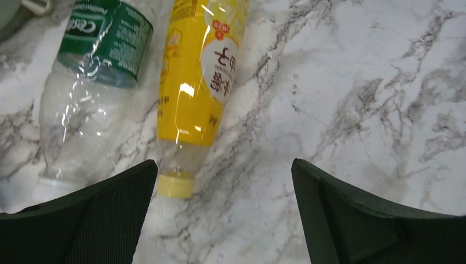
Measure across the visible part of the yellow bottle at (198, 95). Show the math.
True size ≈ 5.4 cm
Edge pixels: (160, 88), (225, 101)
Size in pixels = √((225 − 160)² + (101 − 88)²) = 66 px
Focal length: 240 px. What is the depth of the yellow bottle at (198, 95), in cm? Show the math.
Distance from the camera = focal length × true size / size in pixels = 240 × 5.4 / 66 = 19.6 cm
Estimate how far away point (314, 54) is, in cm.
26.6
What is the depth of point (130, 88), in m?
0.215
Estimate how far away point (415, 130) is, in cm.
26.2
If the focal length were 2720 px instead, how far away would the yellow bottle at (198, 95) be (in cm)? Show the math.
Distance from the camera = focal length × true size / size in pixels = 2720 × 5.4 / 66 = 222.5 cm
